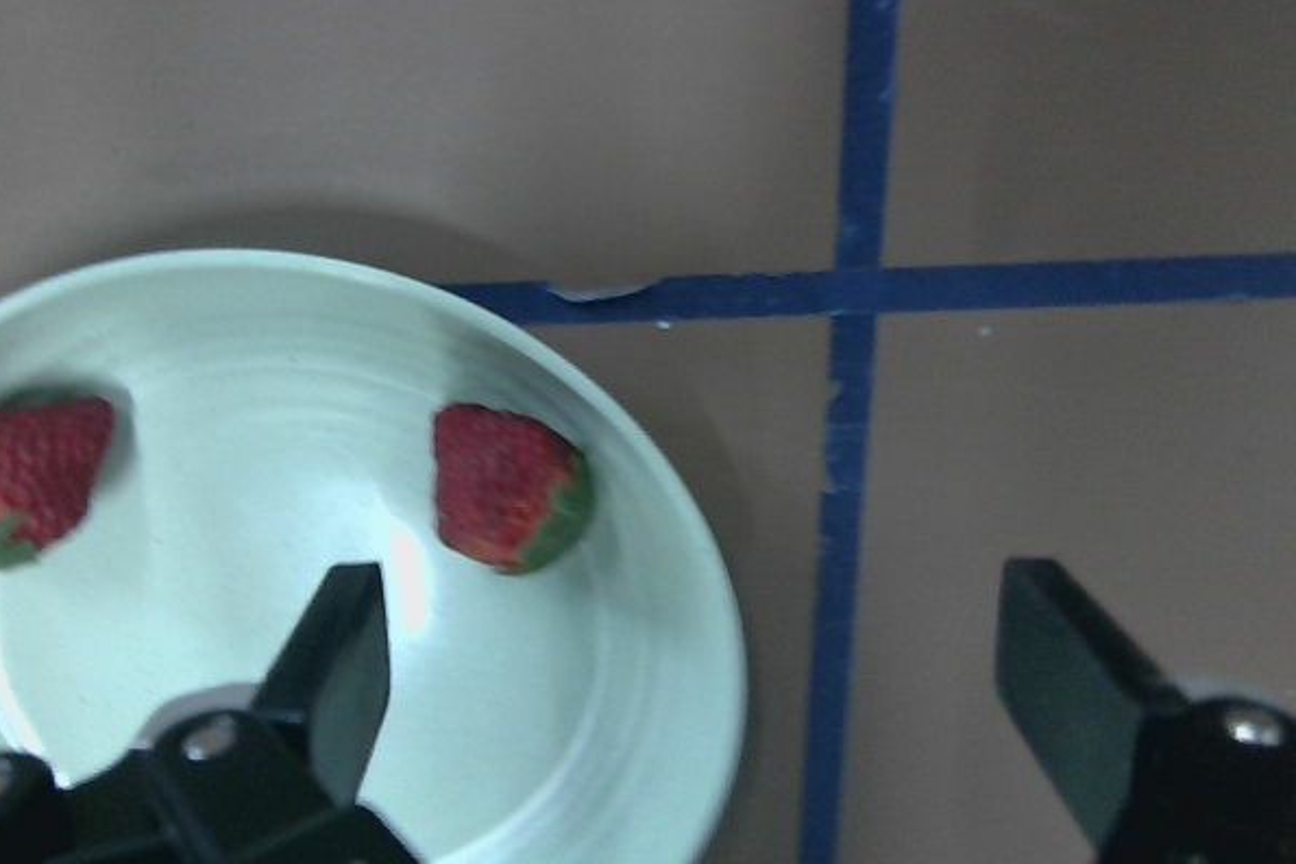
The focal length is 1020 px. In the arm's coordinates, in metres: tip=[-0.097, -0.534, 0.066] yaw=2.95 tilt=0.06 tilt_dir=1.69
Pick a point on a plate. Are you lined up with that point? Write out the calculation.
Plate: at (563, 727)
Spot straight below the gripper: (676, 483)
Error right in the image: about -0.026 m
Error up in the image: about -0.070 m
Image right, in the arm's axes = (cos(yaw), sin(yaw)) = (cos(2.95), sin(2.95)) = (-0.982, 0.190)
Image up, in the arm's axes = (-sin(yaw), cos(yaw)) = (-0.190, -0.982)
Move = error right * image right + error up * image up = -0.026 * (-0.982, 0.190) + (-0.070) * (-0.190, -0.982) = (0.039, 0.064) m
Target = tip + move = (-0.097, -0.534) + (0.039, 0.064) = (-0.058, -0.470) m
Distance to move = sqrt(0.039^2 + 0.064^2) = 0.075 m
Lined up (within 0.02 m)? 0.075 >= 0.02, so no
